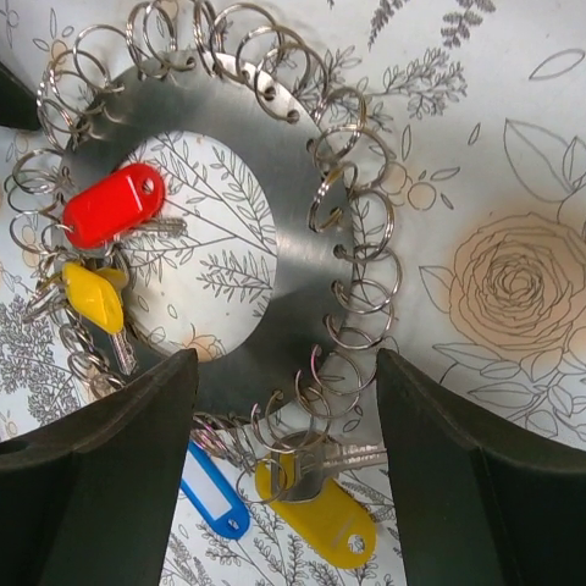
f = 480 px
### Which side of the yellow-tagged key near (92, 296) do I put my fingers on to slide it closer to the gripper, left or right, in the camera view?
Left

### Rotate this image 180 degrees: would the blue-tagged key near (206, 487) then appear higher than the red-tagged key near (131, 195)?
Yes

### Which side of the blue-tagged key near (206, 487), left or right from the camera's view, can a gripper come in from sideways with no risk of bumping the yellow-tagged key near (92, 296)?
Right

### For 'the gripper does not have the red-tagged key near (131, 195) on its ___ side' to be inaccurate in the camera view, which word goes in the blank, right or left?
Left

